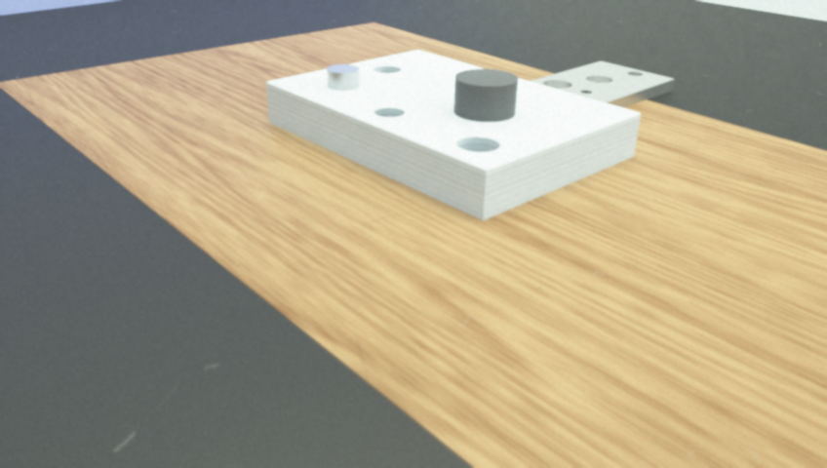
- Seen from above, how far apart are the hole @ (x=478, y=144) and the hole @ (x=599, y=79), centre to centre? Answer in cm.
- ~19.9 cm
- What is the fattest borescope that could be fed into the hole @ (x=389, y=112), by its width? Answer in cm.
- ~1.7 cm
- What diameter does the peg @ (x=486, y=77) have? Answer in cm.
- ~3.3 cm
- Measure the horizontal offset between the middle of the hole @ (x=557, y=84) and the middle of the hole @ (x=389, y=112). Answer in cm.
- ~15.9 cm
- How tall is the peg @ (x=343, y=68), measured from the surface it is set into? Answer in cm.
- ~1.0 cm
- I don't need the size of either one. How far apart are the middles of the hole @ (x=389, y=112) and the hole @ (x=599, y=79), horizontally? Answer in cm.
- ~19.0 cm
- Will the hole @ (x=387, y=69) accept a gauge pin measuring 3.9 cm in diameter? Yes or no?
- no
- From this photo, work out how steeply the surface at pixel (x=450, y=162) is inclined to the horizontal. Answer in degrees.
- ~89 degrees
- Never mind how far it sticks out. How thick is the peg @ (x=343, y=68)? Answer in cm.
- ~1.9 cm
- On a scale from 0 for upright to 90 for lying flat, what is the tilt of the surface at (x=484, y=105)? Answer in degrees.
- ~0 degrees
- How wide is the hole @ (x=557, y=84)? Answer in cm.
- ~2.0 cm
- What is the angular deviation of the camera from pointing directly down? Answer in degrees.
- ~63 degrees
